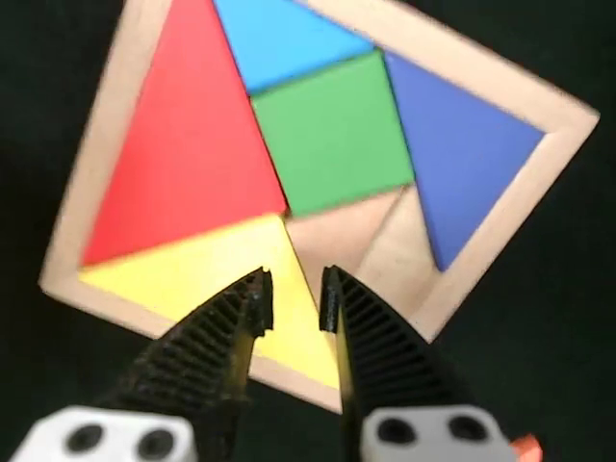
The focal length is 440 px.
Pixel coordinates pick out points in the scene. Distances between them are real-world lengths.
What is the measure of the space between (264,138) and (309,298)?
0.054 meters

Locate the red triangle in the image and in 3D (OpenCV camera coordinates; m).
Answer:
(188,144), at (-0.032, -0.022, 0.121)

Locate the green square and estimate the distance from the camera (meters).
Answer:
(332,130), 0.117 meters

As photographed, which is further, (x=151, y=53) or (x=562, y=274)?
(x=562, y=274)

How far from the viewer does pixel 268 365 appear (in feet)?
0.491

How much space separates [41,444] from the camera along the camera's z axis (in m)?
0.070

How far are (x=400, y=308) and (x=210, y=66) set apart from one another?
0.092 meters

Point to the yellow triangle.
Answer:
[193, 270]

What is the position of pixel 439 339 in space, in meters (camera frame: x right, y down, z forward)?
(0.046, 0.039, 0.148)

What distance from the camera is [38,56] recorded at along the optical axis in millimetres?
121

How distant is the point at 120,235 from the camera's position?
0.434 feet

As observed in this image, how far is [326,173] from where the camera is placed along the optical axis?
12.1cm

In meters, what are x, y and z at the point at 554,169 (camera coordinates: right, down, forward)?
(0.070, -0.015, 0.122)

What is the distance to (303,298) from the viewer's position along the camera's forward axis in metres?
0.141

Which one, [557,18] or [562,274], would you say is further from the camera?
[562,274]

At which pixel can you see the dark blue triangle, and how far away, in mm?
[457,155], 121 mm

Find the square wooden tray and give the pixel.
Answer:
(97,173)

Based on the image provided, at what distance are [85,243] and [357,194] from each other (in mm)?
84

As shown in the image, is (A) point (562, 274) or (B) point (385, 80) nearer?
(B) point (385, 80)

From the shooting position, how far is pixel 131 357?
158 mm

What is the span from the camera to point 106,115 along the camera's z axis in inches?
4.70
